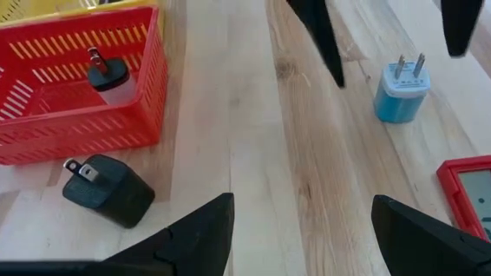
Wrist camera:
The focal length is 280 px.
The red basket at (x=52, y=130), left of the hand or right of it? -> I'd say left.
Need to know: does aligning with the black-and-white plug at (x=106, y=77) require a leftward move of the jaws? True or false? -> true
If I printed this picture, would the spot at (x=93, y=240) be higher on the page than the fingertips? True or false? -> False.
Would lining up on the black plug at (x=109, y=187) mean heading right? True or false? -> false
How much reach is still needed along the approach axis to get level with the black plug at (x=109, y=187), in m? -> The black plug at (x=109, y=187): 0.051 meters.
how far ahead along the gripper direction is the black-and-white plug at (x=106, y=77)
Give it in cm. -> Approx. 13.1 centimeters.
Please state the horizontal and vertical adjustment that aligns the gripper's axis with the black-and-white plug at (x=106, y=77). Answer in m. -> You'd move 0.146 meters left and 0.038 meters up.
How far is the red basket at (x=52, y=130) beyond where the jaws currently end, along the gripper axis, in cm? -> Estimated 9.3 centimeters.
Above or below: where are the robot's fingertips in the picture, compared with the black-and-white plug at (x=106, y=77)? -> In the picture, the robot's fingertips are below the black-and-white plug at (x=106, y=77).
